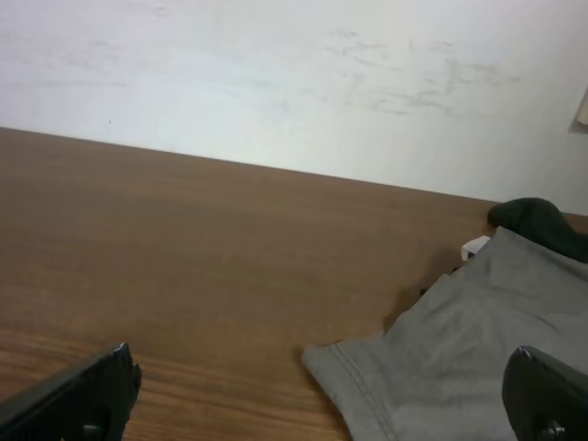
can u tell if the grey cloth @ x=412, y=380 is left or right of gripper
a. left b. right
b. right
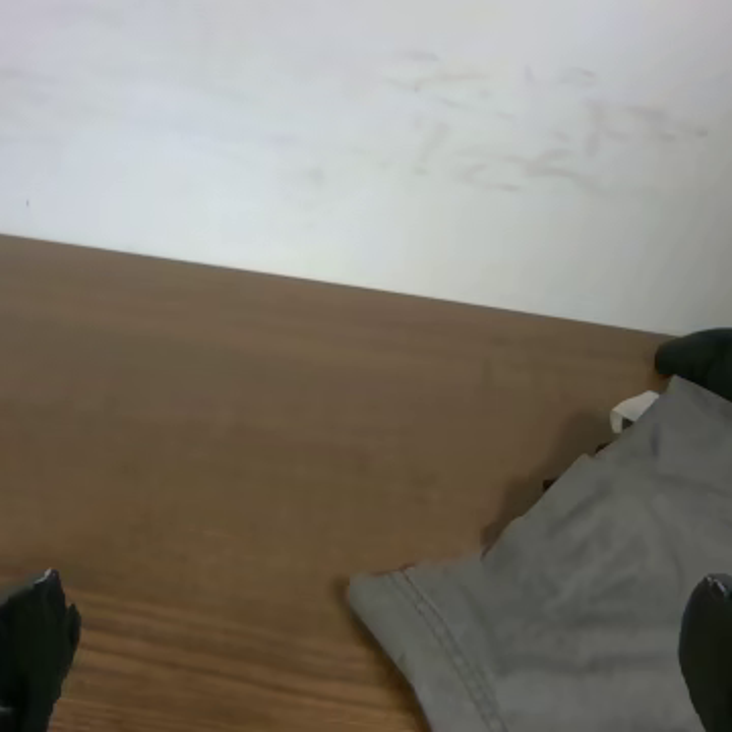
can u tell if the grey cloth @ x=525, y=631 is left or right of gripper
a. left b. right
b. right
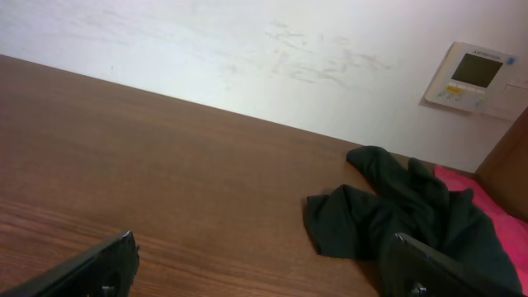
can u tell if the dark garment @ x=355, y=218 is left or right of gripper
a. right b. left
a. right
